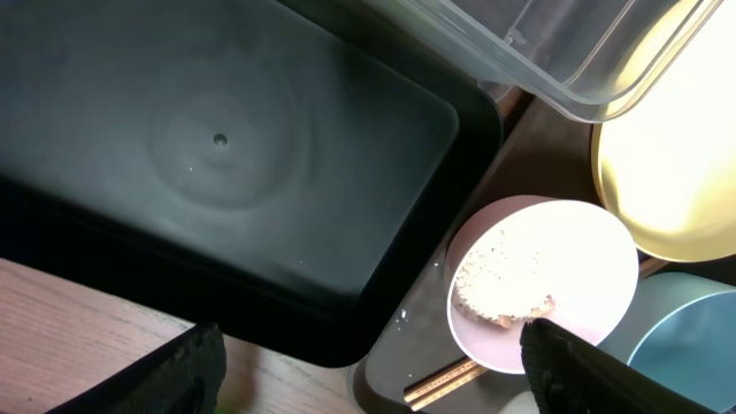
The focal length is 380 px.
<question>Is the whitish-pink bowl at x=587, y=259 on the left or right of the gripper as seen in the photo?</question>
<answer>right</answer>
<question>What's the fingertip-to-target distance if the target is the black tray at x=219, y=173 (cm)? Leave out the unit.</question>
<answer>17</answer>
<question>What forward distance along the tool axis separates the fingertips from the whitish-pink bowl at x=587, y=259 (cm)? Leave out the unit.</question>
<answer>14</answer>
